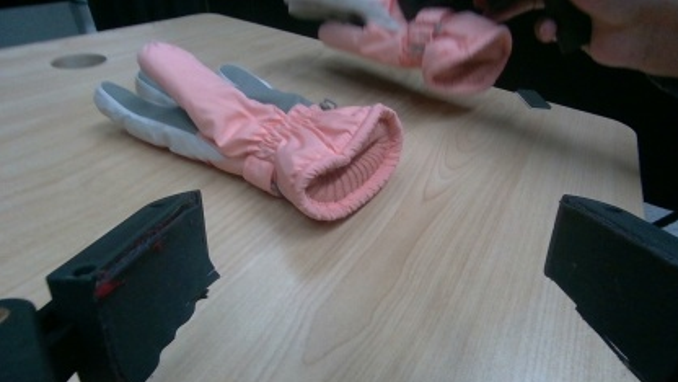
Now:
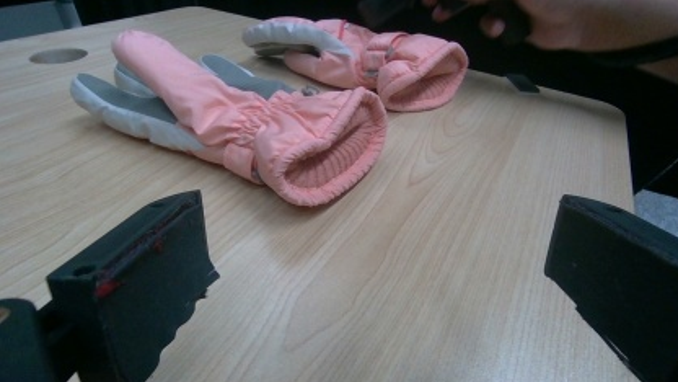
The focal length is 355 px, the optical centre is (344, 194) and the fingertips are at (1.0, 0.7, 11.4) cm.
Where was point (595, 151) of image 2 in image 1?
[606, 171]
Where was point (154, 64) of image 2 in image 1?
[178, 76]
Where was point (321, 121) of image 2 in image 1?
[341, 137]
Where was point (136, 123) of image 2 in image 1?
[157, 132]
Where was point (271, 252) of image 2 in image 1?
[289, 264]
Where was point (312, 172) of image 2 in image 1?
[330, 186]
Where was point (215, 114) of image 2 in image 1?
[236, 126]
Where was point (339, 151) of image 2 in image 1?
[357, 165]
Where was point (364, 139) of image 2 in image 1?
[380, 154]
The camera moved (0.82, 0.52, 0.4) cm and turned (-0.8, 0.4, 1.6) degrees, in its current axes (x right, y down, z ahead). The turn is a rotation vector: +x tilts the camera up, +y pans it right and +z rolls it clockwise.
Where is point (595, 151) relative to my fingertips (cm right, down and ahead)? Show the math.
Match in image 1: (606, 171)
Lens distortion: small
With the camera's turn undone = (606, 171) rotated by (0.8, -0.4, -1.6) degrees = (602, 159)
Shift in y = 159 − 151 = 8 px, too small to triangulate
Depth ≈ 27.2 cm
Right of the camera ≈ 19.5 cm
Down from the camera ≈ -3.4 cm
From the fingertips = (right, down, depth) − fingertips = (19.5, -3.4, 27.2) − (1.0, 0.7, 11.4) = (18.5, -4.1, 15.8) cm
Between the fingers? no
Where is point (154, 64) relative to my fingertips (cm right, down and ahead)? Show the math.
Match in image 1: (178, 76)
Lens distortion: small
With the camera's turn undone = (178, 76) rotated by (0.8, -0.4, -1.6) degrees = (171, 75)
Shift in x = 171 − 154 = 17 px
Pixels from centre = 171 − 344 = -173 px
Depth = (focal length × move right − pixels from centre × move ahead) ÷ shift = (355 × 0.82 − (-173) × 0.4) ÷ 17 = (291.1 − (-69.2)) ÷ 17 = 360.3 ÷ 17 = 21.2 cm
Right of the camera ≈ -11.5 cm
Down from the camera ≈ -7.9 cm
From the fingertips = (right, down, depth) − fingertips = (-11.5, -7.9, 21.2) − (1.0, 0.7, 11.4) = (-12.5, -8.6, 9.8) cm
Between the fingers? no
